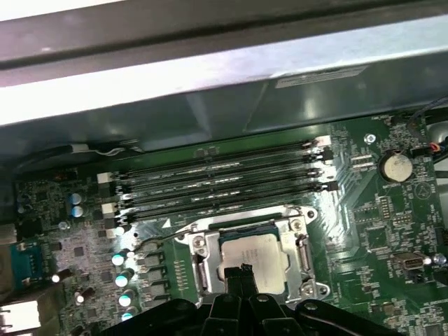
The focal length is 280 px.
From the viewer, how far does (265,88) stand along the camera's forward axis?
9.6 cm

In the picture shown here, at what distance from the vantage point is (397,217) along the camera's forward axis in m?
0.20

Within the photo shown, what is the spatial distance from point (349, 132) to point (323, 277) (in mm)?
106

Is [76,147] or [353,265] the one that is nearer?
[76,147]

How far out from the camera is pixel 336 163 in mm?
200

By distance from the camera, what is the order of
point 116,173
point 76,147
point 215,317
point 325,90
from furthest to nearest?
point 116,173 > point 76,147 > point 325,90 > point 215,317

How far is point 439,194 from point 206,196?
18.2 cm

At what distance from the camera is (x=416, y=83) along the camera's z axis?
0.13 m

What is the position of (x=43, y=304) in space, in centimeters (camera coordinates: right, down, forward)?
(-11.4, 8.6, 17.5)

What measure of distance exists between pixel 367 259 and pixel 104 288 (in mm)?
191

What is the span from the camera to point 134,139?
0.17 m

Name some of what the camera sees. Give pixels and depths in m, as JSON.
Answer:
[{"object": "cpu", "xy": [257, 253], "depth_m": 0.191}]

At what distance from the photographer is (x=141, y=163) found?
0.652 ft

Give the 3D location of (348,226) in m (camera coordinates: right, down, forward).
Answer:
(0.091, 0.041, 0.199)

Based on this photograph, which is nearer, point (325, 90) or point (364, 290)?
point (325, 90)

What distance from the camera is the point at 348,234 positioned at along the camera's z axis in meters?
0.20

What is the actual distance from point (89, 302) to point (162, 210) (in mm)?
86

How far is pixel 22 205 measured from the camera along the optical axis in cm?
19.5
